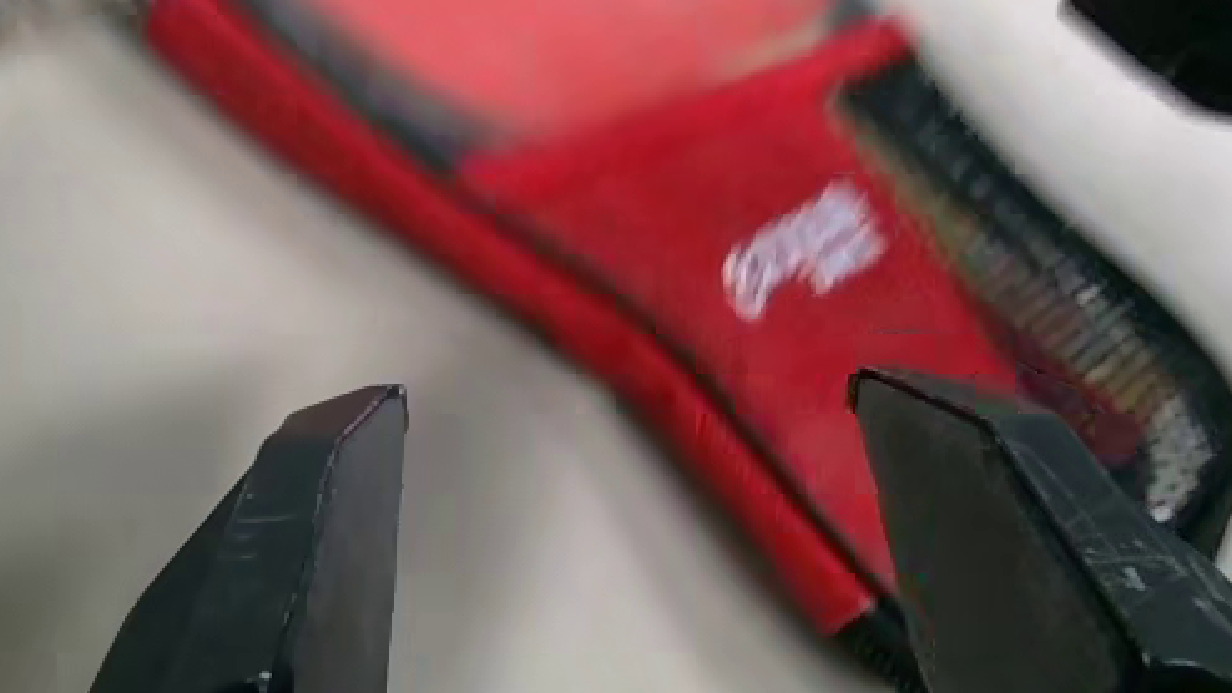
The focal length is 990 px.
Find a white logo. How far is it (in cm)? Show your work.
Pixel: (801, 248)
Edge pixels: (778, 220), (824, 294)
Size in pixels = sqrt((824 - 778)**2 + (294 - 220)**2) = 87 px
Real size ~ 1.7 cm
Distance from the camera = focal length * real size / size in pixels = 990 * 1.7 / 87 = 19.3 cm
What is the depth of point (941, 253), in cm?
20.9
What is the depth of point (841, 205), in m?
0.200
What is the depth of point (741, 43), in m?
0.226
